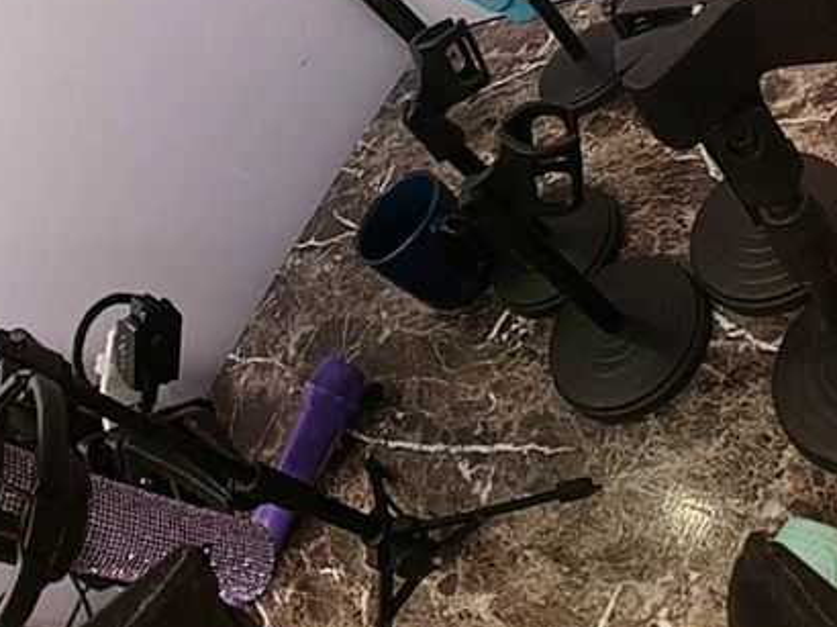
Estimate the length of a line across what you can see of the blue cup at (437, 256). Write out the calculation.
True size ≈ 11.6 cm
Edges: (378, 197), (476, 295)
Apparent size = √((476 - 378)² + (295 - 197)²) = 139 px
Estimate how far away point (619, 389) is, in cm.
39.8
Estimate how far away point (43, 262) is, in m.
0.70
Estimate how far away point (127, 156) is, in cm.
76.6
